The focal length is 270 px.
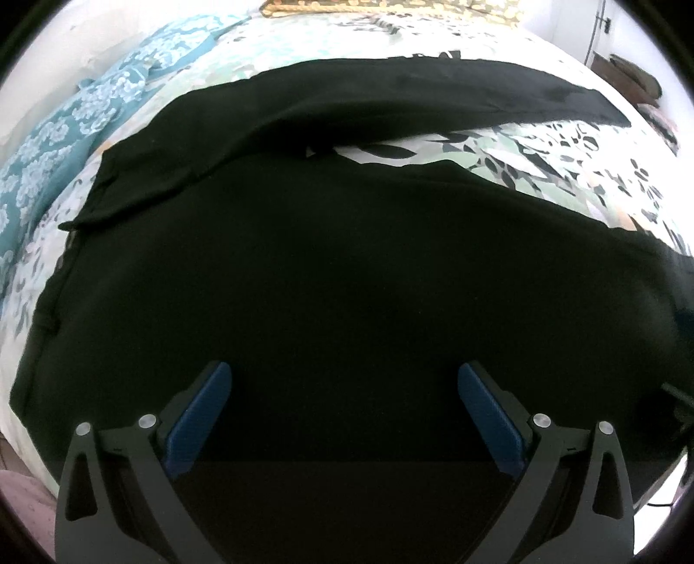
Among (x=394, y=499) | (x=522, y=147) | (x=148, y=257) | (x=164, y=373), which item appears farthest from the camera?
(x=522, y=147)

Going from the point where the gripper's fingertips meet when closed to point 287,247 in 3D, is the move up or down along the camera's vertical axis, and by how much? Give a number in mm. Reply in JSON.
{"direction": "up", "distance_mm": 54}

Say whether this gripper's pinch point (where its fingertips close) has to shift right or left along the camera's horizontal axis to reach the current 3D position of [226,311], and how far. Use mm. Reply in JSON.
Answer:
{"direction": "left", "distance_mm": 53}

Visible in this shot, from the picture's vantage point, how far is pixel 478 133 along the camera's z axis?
0.583 feet

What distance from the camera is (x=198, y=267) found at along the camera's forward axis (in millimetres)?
124

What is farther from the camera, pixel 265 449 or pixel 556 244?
pixel 556 244

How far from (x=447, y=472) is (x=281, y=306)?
0.316 ft

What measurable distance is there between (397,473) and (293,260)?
0.333 feet

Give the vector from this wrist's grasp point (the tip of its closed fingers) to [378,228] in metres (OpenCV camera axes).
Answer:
(0.018, -0.064, 0.001)

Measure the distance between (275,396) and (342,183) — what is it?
0.119 metres

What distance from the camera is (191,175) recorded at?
16.4cm

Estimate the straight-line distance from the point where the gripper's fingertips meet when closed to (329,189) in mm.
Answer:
92

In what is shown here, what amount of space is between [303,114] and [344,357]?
0.156 m

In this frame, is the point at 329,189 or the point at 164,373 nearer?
the point at 164,373

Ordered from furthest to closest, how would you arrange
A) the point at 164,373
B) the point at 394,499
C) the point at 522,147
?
the point at 522,147
the point at 164,373
the point at 394,499

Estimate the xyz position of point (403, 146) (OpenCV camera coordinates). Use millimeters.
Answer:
(42, -99, 168)

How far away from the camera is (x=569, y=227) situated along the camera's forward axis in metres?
0.118

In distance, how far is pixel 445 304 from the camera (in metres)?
0.110

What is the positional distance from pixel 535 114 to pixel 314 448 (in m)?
0.366

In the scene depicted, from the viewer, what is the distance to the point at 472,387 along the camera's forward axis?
84mm

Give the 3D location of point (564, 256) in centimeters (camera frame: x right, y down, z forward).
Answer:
(12.4, -1.7, 11.2)

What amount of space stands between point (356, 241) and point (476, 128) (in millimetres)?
169

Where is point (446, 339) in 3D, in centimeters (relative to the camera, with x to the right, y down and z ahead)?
(4.2, 2.2, 10.3)

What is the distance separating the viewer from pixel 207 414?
0.077 meters

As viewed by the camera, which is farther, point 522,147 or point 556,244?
point 522,147

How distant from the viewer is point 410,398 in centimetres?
9.2

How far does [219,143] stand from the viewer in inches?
6.71
